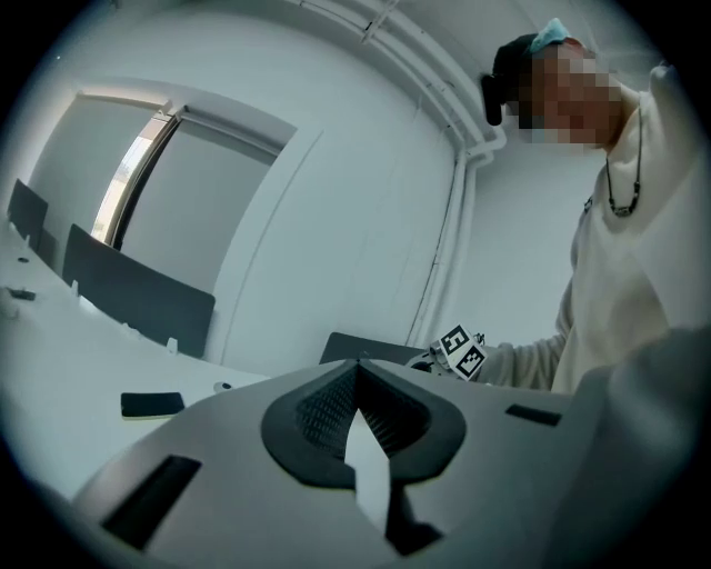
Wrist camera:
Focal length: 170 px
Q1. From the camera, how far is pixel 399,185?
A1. Approximately 92.4 centimetres.

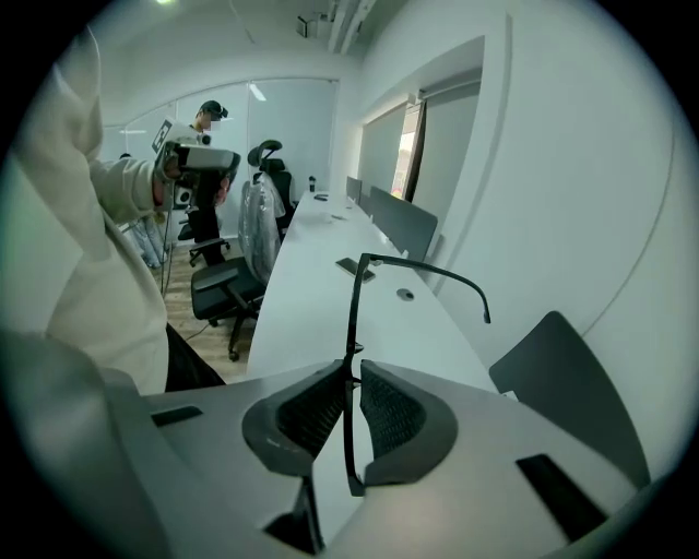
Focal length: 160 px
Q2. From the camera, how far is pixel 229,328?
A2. Approximately 116.7 centimetres.

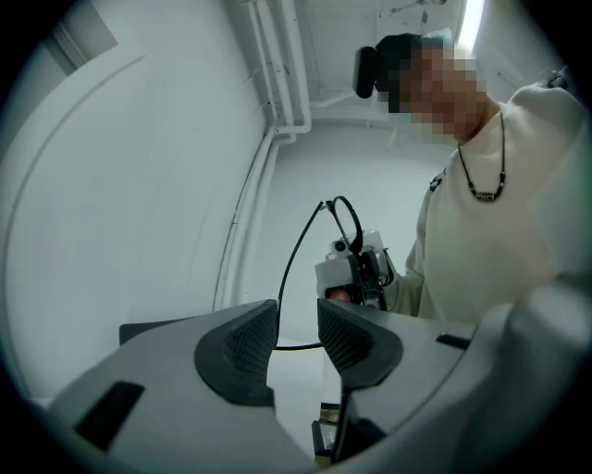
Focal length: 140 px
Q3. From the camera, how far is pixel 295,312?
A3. Approximately 104.4 centimetres.

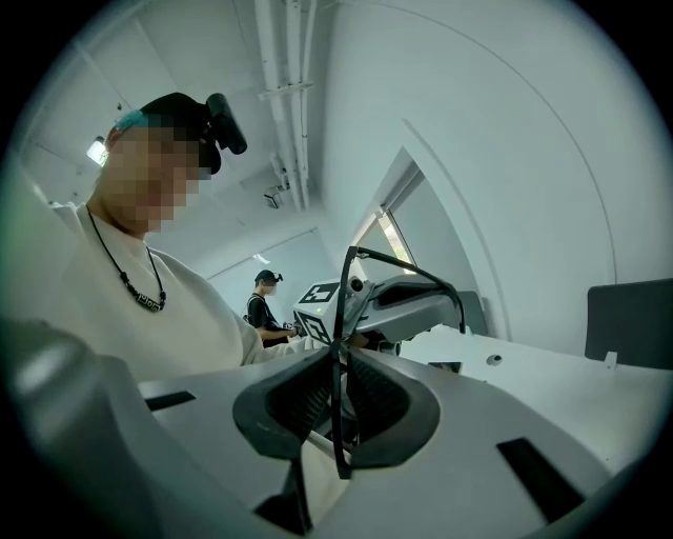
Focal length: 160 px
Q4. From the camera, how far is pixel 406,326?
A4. Approximately 14.3 centimetres.

